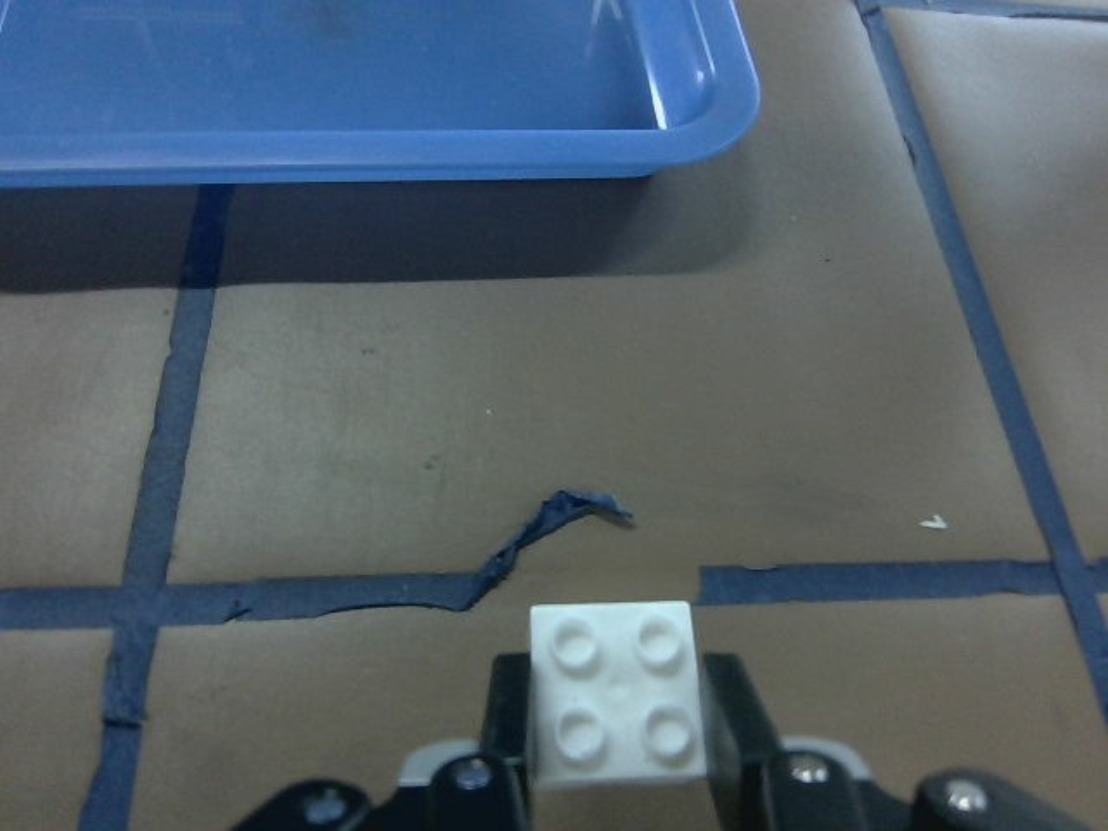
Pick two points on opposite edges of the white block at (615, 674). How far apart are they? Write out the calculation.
Real span ≈ 3.2 cm
Edge pixels: (613, 605), (619, 781)
Span in the image = √((619 − 613)² + (781 − 605)²) = 176 px
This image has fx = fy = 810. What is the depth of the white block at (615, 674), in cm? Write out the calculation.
Depth = focal length × real span / span in the image = 810 × 3.2 / 176 = 14.7 cm
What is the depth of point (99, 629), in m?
0.19
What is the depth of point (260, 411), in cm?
21.6
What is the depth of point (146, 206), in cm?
24.2
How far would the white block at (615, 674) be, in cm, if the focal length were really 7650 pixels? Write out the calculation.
Depth = focal length × real span / span in the image = 7650 × 3.2 / 176 = 139.1 cm
